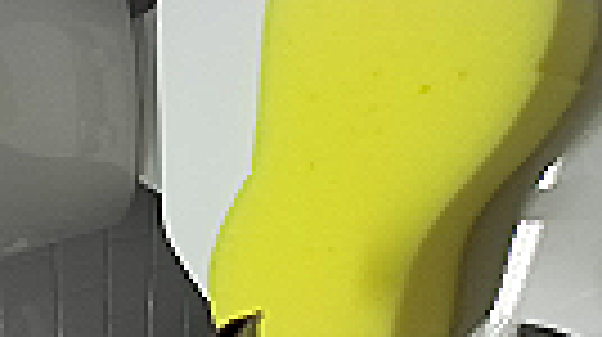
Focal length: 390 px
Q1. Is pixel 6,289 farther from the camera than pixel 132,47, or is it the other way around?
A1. pixel 6,289

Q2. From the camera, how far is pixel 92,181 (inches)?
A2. 15.2 inches

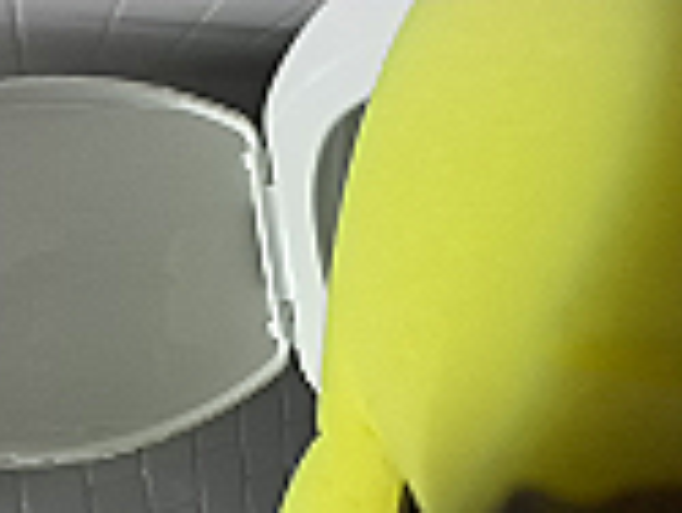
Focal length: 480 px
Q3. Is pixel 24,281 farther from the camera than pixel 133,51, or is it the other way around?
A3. pixel 133,51

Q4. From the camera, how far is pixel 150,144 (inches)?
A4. 19.8 inches

